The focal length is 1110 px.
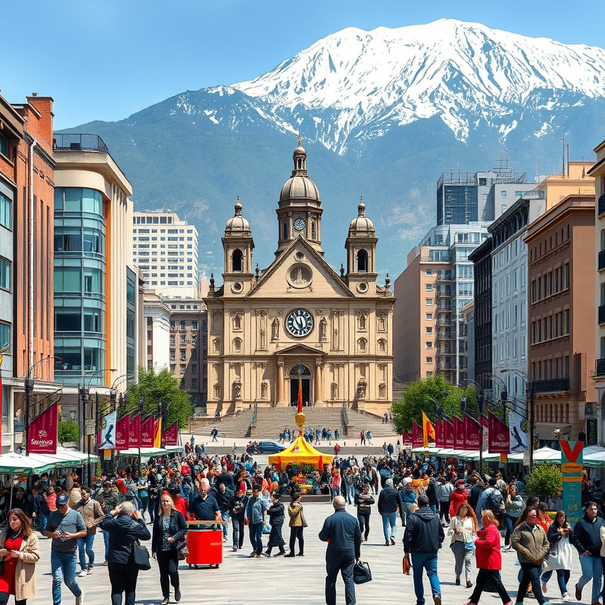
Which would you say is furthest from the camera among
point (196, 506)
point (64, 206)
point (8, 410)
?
point (64, 206)

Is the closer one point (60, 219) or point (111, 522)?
point (111, 522)

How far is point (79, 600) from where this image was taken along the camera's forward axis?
1726cm

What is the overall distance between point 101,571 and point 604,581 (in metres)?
10.5

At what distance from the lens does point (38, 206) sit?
5373cm

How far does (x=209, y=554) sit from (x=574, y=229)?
135 ft

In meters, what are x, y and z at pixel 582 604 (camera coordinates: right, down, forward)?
(4.71, 5.08, 18.66)

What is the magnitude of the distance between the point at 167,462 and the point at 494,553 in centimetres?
4559

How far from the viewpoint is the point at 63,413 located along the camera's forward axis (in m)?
67.7

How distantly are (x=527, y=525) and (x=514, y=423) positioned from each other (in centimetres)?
2186

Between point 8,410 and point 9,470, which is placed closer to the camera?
point 9,470

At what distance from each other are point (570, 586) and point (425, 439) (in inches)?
1442

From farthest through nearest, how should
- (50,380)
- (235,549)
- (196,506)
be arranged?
1. (50,380)
2. (235,549)
3. (196,506)

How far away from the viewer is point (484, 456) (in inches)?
1777

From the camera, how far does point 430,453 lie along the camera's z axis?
5860 centimetres

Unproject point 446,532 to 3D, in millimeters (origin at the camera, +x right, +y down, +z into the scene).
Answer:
(4274, 6803, 32778)

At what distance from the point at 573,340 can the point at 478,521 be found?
34.3 metres

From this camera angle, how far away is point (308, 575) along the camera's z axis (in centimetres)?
2165

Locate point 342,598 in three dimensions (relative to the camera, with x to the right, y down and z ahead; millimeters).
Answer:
(665, 4863, 18204)

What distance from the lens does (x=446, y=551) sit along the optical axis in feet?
90.1

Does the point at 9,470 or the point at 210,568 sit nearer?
the point at 210,568

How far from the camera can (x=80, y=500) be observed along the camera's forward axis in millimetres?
21703

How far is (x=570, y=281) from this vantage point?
59988mm
